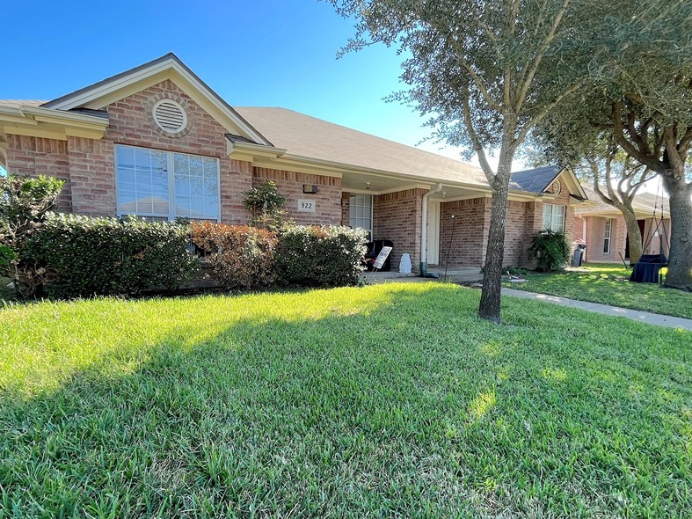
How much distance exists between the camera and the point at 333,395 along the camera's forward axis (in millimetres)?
2600

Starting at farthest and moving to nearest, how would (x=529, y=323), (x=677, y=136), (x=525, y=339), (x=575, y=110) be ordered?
(x=677, y=136)
(x=575, y=110)
(x=529, y=323)
(x=525, y=339)

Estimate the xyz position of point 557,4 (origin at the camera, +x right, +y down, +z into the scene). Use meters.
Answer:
(2.80, -3.37, 5.08)

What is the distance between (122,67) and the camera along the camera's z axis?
7669 mm

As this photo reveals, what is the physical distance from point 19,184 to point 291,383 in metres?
5.68

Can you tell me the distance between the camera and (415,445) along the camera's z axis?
2.07 metres

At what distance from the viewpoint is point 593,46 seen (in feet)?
17.9

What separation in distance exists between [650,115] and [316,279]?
30.5 ft

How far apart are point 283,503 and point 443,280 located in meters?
9.63

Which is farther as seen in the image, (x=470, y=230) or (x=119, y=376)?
(x=470, y=230)

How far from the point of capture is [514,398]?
2.81 metres

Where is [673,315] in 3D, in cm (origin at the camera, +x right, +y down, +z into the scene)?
(629, 113, 698)

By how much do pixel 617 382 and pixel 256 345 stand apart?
140 inches

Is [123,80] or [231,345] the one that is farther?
[123,80]

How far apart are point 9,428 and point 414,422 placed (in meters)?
2.50

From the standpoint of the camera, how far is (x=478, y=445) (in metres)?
2.12

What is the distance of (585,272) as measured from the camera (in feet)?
47.3

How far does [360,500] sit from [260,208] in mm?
7743

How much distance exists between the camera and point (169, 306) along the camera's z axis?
5084mm

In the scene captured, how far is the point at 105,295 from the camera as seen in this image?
5640 mm

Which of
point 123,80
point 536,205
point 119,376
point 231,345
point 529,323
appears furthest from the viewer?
point 536,205

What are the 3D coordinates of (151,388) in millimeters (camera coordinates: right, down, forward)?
(-1472, 977, 2398)

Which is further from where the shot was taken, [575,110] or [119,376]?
[575,110]
